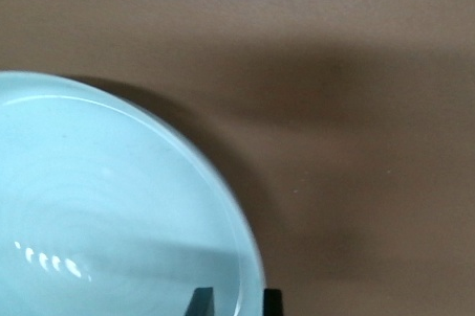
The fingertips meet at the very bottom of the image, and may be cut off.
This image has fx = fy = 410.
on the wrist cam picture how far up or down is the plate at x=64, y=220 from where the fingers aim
3.2 centimetres up
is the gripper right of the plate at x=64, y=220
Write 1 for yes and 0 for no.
1
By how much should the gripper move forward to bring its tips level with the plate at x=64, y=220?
3.0 centimetres
